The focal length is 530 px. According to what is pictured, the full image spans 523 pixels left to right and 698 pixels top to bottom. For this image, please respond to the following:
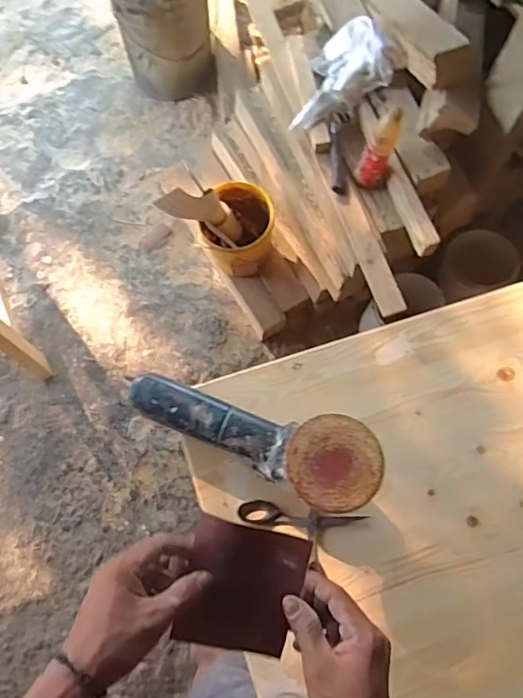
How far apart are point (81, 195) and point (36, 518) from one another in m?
0.956

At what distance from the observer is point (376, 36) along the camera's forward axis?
1.159 meters

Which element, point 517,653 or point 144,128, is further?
point 144,128

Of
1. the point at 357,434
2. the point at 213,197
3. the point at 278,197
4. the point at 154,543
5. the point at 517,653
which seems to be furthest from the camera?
the point at 278,197

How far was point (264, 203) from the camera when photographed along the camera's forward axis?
4.546 feet

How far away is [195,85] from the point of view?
5.814ft

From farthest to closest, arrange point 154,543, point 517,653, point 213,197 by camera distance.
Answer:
point 213,197 → point 517,653 → point 154,543

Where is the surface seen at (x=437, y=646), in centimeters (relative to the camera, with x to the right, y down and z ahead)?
(19.4, 32.8, 58.8)

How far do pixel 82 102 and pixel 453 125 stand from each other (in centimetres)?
125.2

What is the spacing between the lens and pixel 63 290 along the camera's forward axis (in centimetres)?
153.2

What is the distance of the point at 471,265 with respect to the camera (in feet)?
4.412

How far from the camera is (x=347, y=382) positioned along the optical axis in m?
0.681

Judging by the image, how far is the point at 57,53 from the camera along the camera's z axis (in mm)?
1897

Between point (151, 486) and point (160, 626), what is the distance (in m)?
0.978

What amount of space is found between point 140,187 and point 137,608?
1.448 metres

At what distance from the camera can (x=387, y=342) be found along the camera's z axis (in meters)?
0.694

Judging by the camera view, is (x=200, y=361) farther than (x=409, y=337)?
Yes

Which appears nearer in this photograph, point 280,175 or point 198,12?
point 280,175

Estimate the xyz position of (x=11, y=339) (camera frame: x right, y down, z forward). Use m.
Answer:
(-0.567, -0.021, 1.191)

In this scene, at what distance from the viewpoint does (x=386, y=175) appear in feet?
3.880

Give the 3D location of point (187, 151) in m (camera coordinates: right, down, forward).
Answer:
(-0.244, -0.646, 1.742)

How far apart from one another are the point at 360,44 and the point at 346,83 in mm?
81

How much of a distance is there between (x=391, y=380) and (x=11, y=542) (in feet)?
3.603
